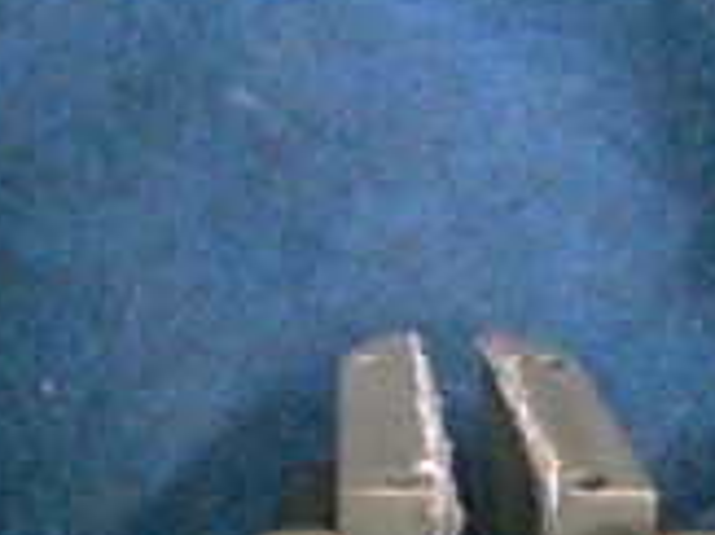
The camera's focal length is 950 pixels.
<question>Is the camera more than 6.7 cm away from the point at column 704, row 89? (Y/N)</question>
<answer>Y</answer>
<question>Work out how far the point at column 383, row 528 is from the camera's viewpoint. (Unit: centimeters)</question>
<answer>8 cm</answer>
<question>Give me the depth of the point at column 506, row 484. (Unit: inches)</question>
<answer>3 in</answer>
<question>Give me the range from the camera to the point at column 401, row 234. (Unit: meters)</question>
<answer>0.13 m</answer>
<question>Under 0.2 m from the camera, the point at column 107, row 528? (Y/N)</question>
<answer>Y</answer>
